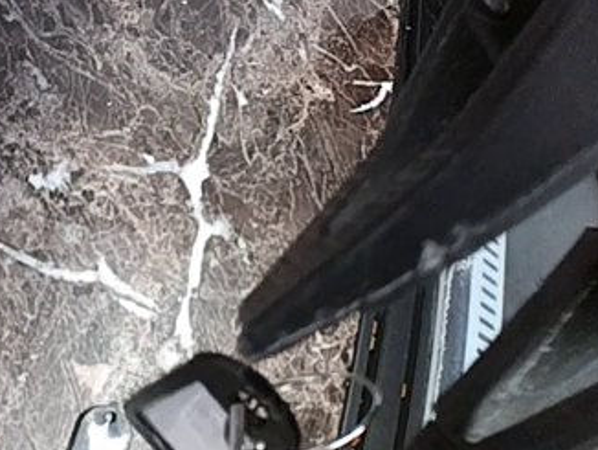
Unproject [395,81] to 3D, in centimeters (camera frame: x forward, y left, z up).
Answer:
(41.9, -6.6, 9.7)

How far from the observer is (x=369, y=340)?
1.068 ft

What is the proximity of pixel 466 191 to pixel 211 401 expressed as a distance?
0.157ft

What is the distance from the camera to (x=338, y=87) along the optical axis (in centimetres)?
37.4

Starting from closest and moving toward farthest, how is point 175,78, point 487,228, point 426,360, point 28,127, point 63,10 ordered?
point 487,228 → point 28,127 → point 63,10 → point 175,78 → point 426,360

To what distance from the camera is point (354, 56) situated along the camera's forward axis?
39.6 cm

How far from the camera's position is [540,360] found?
0.097 m

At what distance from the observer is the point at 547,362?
0.099 metres

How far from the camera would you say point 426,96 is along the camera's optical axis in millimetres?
93

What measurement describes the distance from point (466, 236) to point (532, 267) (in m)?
0.432

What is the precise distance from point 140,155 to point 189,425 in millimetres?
197

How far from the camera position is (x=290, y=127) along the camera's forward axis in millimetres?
336

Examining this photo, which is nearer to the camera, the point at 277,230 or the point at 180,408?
the point at 180,408

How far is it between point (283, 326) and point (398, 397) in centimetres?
27.2

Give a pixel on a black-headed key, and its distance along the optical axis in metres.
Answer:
[193, 421], 0.087 metres

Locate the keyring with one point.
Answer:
(334,445)

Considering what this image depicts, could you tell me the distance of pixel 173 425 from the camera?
0.286 ft

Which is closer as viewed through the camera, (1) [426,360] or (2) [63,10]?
(2) [63,10]

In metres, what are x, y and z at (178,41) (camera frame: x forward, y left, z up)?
(0.302, 0.059, 0.092)
